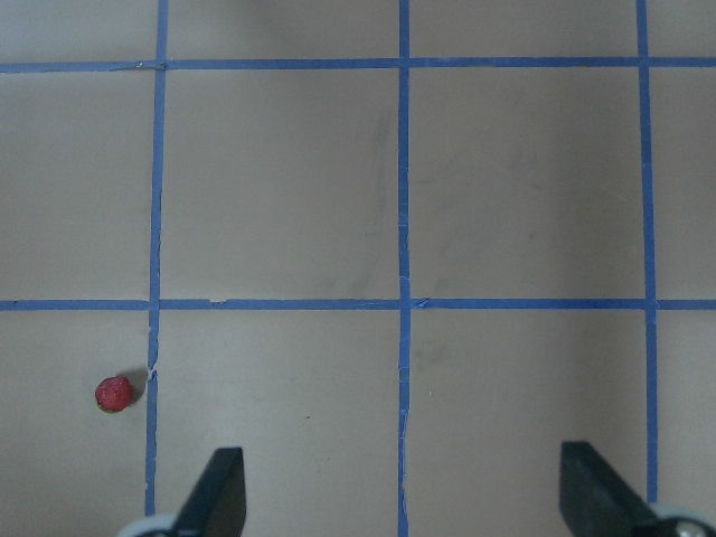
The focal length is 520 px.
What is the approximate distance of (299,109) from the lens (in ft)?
1.670

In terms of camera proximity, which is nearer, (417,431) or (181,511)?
(181,511)

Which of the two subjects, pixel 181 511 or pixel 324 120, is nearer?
pixel 181 511

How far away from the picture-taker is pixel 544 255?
50.0cm

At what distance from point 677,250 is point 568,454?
0.442m

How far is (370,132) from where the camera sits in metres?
0.507

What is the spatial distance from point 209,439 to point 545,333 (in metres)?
0.336

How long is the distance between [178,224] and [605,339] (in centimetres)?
42.6

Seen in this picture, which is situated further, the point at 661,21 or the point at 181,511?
the point at 661,21

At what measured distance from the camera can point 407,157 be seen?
0.505m

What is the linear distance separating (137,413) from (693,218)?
22.32 inches

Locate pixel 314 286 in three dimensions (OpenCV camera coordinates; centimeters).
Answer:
(-4.3, 1.6, 50.1)

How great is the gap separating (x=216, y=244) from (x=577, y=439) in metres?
0.393

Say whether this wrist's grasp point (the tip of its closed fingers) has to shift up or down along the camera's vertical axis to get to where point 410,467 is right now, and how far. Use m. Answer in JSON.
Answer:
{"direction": "down", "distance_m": 0.129}

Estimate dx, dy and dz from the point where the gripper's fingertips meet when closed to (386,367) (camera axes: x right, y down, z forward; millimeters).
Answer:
(14, 35, 337)

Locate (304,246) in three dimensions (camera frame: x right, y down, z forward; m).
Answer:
(-0.053, -0.023, 0.503)

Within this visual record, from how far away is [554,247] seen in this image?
500mm

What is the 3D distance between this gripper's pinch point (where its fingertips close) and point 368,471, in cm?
35.9

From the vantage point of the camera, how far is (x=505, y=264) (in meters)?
0.500

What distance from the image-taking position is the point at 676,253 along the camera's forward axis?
1.633ft

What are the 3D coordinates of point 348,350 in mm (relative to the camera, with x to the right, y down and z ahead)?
(-11, 77, 498)

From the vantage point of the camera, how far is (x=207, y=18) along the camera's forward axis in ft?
1.688

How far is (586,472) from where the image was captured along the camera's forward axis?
12.8 centimetres

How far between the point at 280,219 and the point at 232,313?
4.01 inches

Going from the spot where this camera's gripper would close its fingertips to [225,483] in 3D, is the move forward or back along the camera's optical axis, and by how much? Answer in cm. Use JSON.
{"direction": "back", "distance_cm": 3.4}
